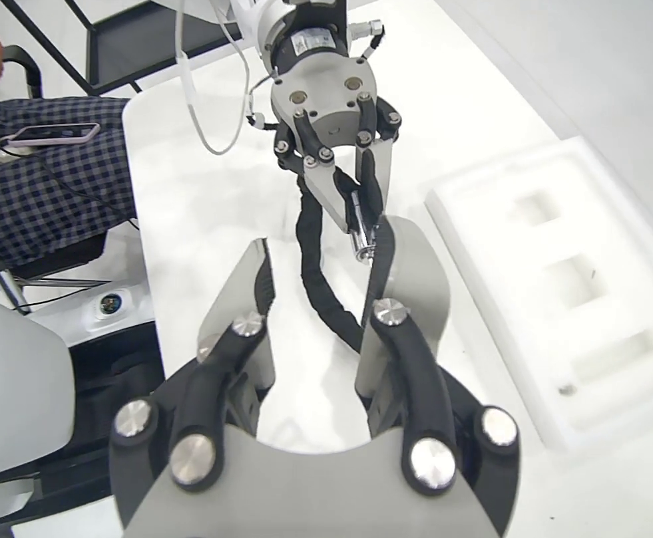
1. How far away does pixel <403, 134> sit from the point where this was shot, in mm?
448 mm
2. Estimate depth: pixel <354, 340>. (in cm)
36.4 cm
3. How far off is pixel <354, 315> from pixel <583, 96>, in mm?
1426 mm
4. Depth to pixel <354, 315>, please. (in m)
0.383 m
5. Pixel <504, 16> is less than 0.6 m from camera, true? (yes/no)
no
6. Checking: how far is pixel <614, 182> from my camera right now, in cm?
35.5 cm
